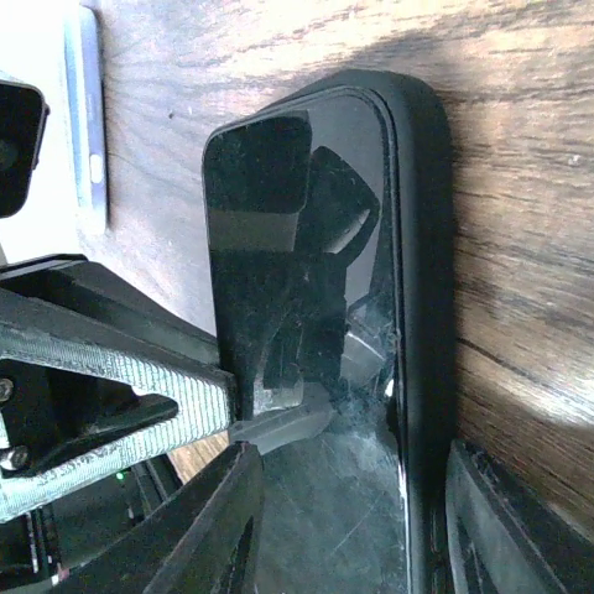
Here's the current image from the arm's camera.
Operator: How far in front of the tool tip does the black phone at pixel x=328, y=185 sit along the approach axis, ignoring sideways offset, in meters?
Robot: 0.023 meters
